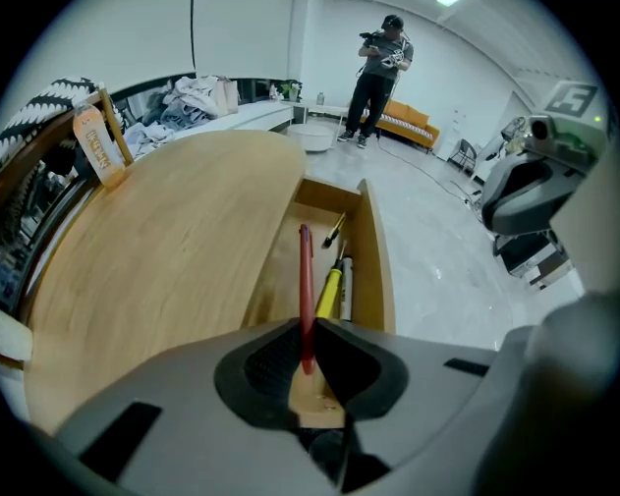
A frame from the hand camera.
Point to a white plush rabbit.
This photo doesn't show any white plush rabbit.
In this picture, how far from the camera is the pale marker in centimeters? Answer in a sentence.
Measured from the camera, the pale marker is 22.4 centimetres away.
